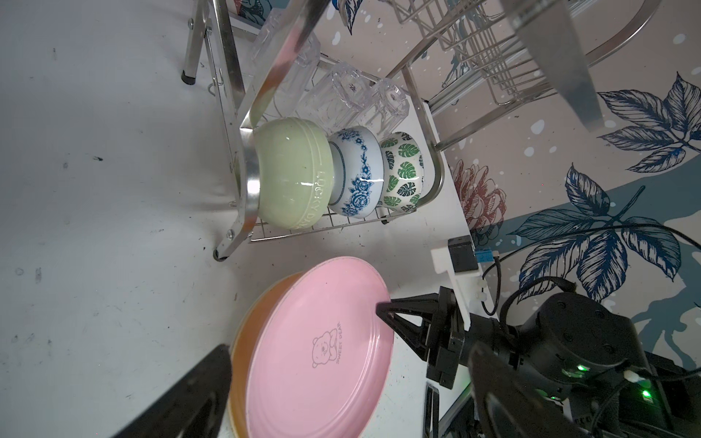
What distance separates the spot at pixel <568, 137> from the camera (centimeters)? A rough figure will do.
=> 61 centimeters
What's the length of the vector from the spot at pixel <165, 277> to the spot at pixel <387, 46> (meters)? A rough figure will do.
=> 0.64 meters
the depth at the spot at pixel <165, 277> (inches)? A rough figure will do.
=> 10 inches
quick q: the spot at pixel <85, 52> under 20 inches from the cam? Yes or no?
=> Yes
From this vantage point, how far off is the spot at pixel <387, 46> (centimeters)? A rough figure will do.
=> 61 centimeters
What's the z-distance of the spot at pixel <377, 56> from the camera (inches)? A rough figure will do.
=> 25 inches
